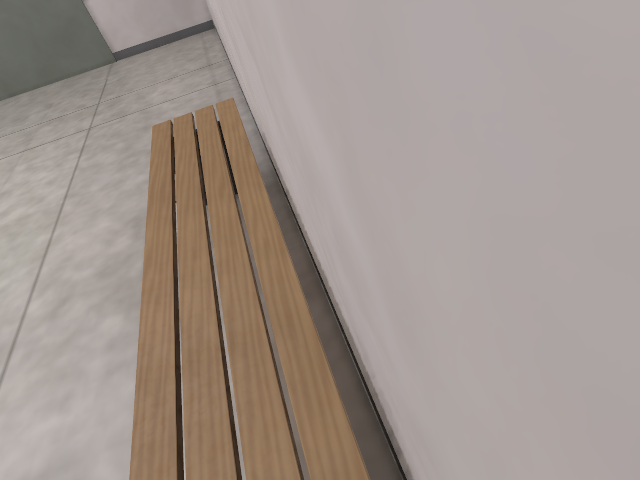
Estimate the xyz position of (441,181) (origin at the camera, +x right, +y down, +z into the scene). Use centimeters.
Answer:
(3.8, -1.8, 11.7)

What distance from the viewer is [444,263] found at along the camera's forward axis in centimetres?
14.1

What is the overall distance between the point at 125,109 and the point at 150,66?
1.147 m

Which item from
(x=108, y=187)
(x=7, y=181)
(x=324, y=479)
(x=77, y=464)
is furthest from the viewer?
(x=7, y=181)

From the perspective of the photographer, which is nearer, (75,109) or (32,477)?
(32,477)

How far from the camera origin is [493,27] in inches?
2.80

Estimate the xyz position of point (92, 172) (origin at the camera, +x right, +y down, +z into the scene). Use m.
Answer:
(-1.668, -0.495, 2.746)

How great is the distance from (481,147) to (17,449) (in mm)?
1835

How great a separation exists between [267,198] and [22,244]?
190.7 cm

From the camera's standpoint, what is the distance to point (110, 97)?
12.708 ft

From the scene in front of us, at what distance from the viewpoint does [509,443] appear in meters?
0.145

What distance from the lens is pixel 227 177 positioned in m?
1.434

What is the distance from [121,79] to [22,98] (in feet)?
4.762

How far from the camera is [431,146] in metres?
0.115

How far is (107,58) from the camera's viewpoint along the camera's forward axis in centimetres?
478.8

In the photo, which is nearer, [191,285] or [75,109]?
[191,285]

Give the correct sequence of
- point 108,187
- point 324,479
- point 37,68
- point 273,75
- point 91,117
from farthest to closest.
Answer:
point 37,68 > point 91,117 > point 108,187 > point 324,479 > point 273,75

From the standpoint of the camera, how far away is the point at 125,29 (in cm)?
467.7

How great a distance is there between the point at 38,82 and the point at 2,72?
0.358 meters

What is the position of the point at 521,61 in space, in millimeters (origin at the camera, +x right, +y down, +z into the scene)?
(36, -32, 68)

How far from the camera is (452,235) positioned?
0.125 metres

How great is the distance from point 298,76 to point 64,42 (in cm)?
573.6

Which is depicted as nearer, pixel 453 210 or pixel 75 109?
pixel 453 210
